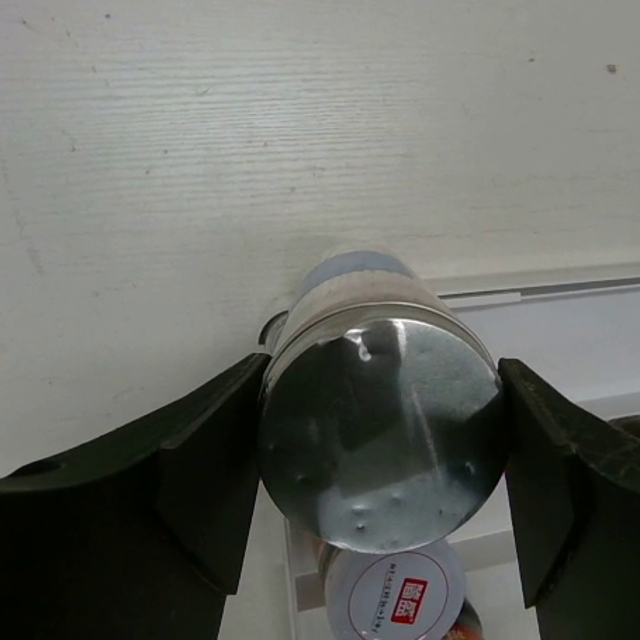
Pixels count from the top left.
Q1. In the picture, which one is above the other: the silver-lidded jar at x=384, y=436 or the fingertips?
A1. the fingertips

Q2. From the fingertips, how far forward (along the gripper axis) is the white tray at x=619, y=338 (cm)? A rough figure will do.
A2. 13

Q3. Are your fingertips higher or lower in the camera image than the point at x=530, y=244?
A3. lower

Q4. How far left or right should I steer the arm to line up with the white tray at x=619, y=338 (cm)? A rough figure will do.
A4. right by 15

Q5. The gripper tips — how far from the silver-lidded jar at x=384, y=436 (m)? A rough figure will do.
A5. 0.03

